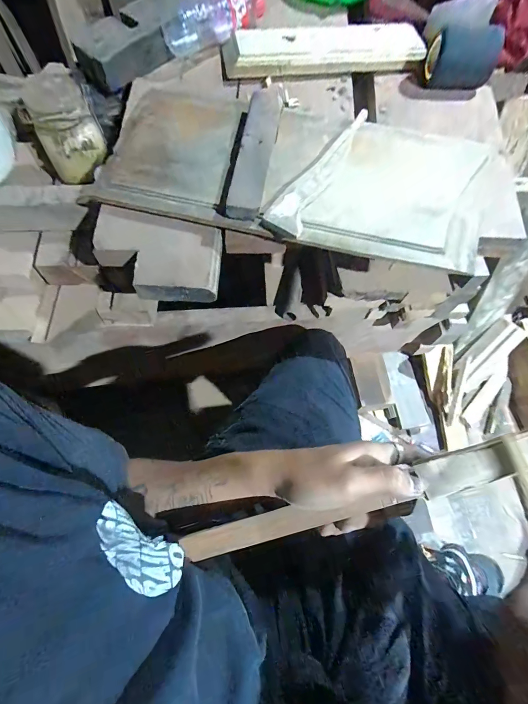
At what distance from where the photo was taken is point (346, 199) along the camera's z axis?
52.6 cm

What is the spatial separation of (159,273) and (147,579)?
1.320 feet

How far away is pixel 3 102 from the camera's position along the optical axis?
2.357ft

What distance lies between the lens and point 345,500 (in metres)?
0.24

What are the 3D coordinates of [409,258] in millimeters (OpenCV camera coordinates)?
(205, -122, 496)

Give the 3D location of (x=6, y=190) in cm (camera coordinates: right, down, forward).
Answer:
(-45.9, -27.4, 61.5)

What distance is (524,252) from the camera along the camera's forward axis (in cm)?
92.8

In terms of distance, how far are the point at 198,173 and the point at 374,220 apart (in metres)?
0.27

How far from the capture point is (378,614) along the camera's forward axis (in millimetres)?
261

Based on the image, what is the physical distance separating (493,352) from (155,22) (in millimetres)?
1155

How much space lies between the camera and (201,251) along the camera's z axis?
0.51 meters

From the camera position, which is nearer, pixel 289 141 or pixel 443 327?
pixel 289 141

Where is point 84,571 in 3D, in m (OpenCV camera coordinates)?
(-0.113, 0.139, 0.176)

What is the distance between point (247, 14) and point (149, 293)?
59.8 cm

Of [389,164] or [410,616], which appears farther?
[389,164]

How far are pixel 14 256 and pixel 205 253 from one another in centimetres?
39.9

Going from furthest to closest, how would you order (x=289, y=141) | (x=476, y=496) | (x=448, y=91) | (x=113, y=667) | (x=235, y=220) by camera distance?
1. (x=476, y=496)
2. (x=448, y=91)
3. (x=289, y=141)
4. (x=235, y=220)
5. (x=113, y=667)

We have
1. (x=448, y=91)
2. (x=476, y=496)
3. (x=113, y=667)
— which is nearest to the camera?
(x=113, y=667)

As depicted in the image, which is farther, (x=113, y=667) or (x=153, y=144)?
(x=153, y=144)

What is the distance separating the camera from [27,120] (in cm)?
61.8

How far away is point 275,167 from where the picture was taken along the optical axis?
21.40 inches

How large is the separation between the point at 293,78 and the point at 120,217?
1.422 ft

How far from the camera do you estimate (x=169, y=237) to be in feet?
1.72
